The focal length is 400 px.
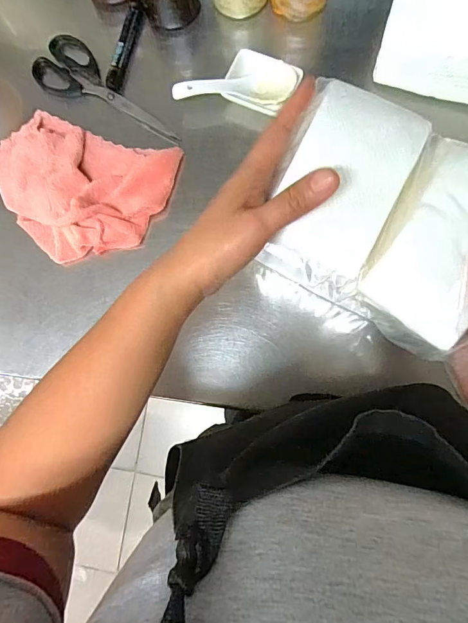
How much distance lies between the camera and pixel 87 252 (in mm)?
450

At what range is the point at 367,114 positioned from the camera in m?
0.279

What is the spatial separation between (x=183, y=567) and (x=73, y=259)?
0.370 meters

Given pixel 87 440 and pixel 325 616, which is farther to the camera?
pixel 87 440

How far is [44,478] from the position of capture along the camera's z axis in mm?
257

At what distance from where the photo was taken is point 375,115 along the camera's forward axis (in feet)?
0.913

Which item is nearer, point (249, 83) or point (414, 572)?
point (414, 572)

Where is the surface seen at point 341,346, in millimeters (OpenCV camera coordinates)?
(114, 37, 422)

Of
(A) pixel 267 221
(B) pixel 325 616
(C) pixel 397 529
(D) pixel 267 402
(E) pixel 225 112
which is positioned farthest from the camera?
(E) pixel 225 112

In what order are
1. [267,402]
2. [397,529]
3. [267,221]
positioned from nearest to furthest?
[397,529]
[267,221]
[267,402]

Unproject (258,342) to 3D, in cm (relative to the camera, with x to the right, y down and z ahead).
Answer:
(2.7, 3.4, 43.3)

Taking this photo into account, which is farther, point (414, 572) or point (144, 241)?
point (144, 241)

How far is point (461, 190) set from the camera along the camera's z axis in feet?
0.856

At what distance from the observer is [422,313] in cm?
27.8

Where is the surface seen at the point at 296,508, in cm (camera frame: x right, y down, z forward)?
(2.8, 9.0, 18.2)

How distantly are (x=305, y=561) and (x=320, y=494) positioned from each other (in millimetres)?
35

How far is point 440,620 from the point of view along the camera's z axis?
14.3 centimetres

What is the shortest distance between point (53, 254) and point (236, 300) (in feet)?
0.699

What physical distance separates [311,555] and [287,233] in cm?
20.0

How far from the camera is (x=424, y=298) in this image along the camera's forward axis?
276 millimetres

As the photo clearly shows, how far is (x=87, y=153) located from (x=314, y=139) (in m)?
0.296

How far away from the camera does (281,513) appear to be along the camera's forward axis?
0.180 m

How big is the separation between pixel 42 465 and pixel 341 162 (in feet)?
0.927
